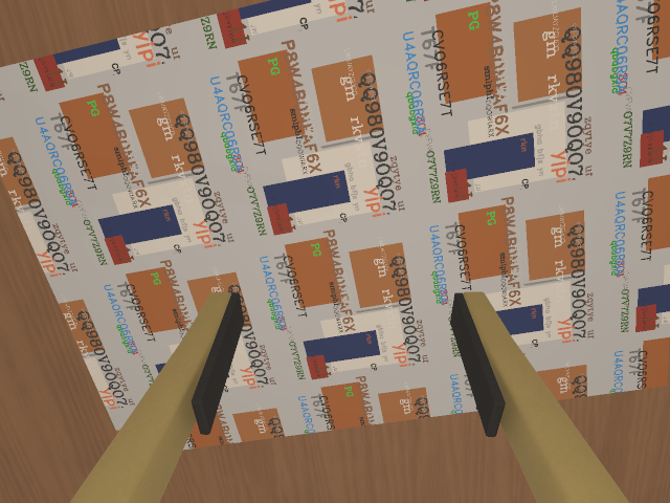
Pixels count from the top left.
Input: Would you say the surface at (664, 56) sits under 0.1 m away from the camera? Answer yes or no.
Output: No.
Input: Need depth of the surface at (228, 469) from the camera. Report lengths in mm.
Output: 249 mm.
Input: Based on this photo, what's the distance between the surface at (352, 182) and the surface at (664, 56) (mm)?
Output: 133 mm.
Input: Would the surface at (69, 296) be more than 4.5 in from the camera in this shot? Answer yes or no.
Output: Yes.
